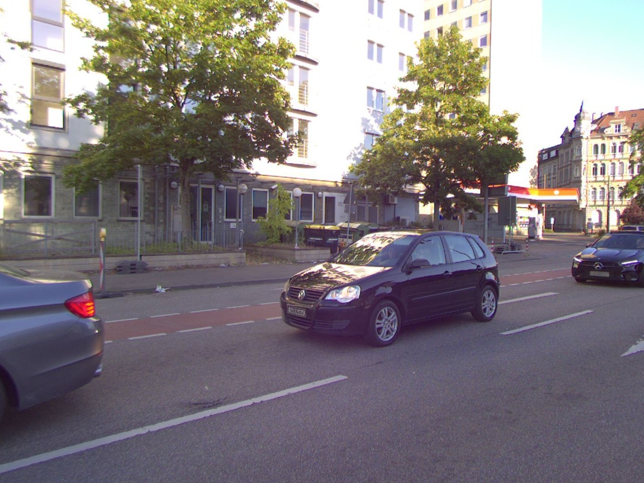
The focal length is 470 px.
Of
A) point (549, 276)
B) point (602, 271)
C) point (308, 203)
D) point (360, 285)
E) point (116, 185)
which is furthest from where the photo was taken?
point (308, 203)

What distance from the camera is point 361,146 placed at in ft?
92.1

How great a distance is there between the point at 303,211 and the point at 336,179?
2.95 meters

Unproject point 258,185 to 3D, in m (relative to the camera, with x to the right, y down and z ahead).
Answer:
(-3.17, -2.71, 23.39)

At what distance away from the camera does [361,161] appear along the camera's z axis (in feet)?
75.2

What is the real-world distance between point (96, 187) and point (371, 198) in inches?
513

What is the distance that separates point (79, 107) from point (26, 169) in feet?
13.2

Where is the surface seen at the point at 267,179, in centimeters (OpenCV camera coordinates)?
(-266, -294, 2291)

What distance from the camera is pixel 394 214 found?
30305 mm

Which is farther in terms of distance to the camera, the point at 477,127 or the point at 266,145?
the point at 477,127

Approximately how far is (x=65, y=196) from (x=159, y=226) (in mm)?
3734

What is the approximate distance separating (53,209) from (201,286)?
9.11 metres

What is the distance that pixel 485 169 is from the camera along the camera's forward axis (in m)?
22.4

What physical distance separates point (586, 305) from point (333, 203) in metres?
19.3

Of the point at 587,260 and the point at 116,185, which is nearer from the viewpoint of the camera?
the point at 587,260

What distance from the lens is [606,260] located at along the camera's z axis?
477 inches

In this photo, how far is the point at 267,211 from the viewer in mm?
19876

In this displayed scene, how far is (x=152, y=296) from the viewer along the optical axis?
10.4m

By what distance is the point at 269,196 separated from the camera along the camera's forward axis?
23.9m

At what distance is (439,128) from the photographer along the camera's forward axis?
70.8 ft

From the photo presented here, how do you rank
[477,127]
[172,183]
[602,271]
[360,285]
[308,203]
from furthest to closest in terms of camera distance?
[308,203] > [477,127] > [172,183] > [602,271] > [360,285]

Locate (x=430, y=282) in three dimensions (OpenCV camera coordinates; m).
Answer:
(1.53, 0.55, 6.51)

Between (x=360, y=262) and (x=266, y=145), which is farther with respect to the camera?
(x=266, y=145)
